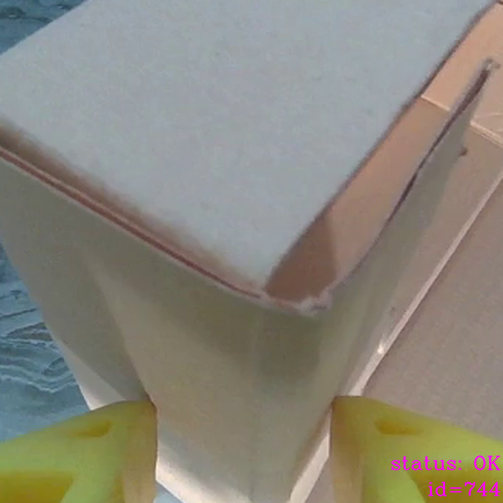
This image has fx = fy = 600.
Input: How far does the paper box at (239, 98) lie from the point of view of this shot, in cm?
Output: 6.0 centimetres
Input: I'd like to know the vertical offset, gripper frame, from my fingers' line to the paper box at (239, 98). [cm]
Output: Up: 5.6 centimetres
